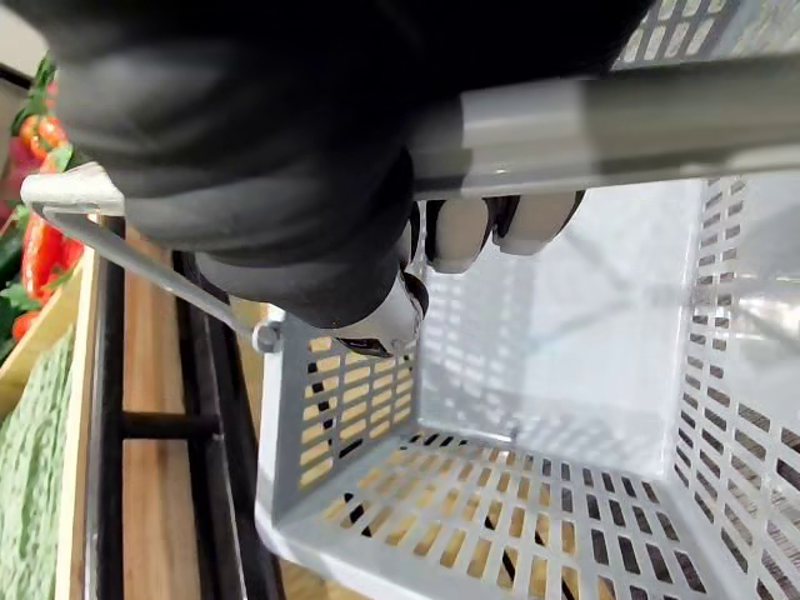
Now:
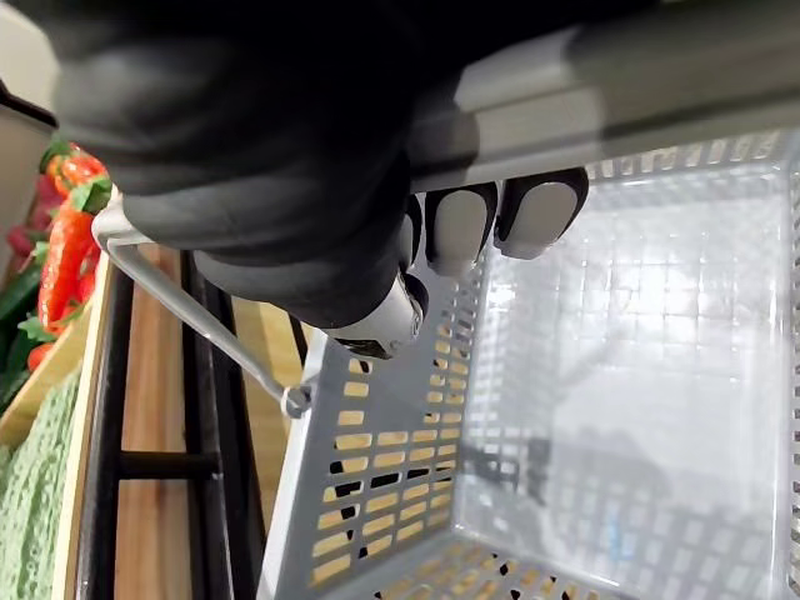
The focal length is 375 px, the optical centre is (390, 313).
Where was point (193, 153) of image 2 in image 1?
on the gripper
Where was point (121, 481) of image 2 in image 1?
[125, 441]
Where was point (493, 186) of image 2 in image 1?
on the gripper
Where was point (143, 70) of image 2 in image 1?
on the gripper
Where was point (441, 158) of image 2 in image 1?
on the gripper
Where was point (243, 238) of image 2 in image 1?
on the gripper
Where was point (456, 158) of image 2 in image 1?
on the gripper
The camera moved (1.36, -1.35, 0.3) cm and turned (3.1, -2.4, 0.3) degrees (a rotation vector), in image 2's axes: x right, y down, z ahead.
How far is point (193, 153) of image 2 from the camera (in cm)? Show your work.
Same point in image 1: it moves with the camera, so can't triangulate
Estimated depth: about 4.5 cm
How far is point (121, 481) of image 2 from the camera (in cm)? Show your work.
Same point in image 1: (125, 441)
Lens distortion: small
With the camera's turn undone = (125, 441) rotated by (-3.1, 2.4, -0.3) degrees = (144, 461)
Shift in x = 144 - 121 = 23 px
Pixels from centre = 144 - 390 = -246 px
Depth = (focal length * move right - pixels from centre * move ahead) / shift = (375 * 1.36 - (-246) * 0.3) / 23 = (510 - (-73.8)) / 23 = 583.8 / 23 = 25.4 cm
